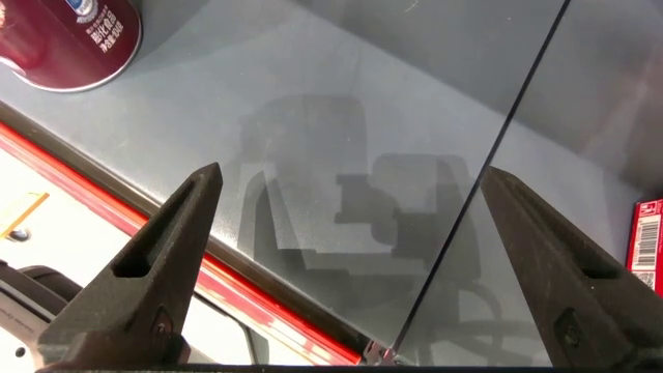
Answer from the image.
Q1. Looking at this photo, what's the depth of the point at (476, 285), in millimeters? A rough figure will do.
A1. Roughly 161 mm.

Q2. From the viewpoint of this shot, is the point at (279, 294) under 70 mm away? Answer yes or no.
A2. No.

Q3. Please determine whether the point at (382, 18) is closer to the camera than the point at (147, 335). Answer yes or no.
A3. No.

Q4. how far away is the point at (223, 279) from the camera in this shot
Measure in millimeters. A rough figure will do.
A4. Roughly 160 mm.

Q5. Now find how far the point at (279, 294) is from the point at (382, 18). Measure in millimeters. A rough figure will do.
A5. Roughly 164 mm.

Q6. what is distance of the point at (38, 92) to the camera
Measure in millimeters. A rough figure will do.
A6. Roughly 173 mm.

Q7. Checking: how far is the point at (450, 170) from my camera right now, in millimeters? A rough figure will do.
A7. Roughly 175 mm.

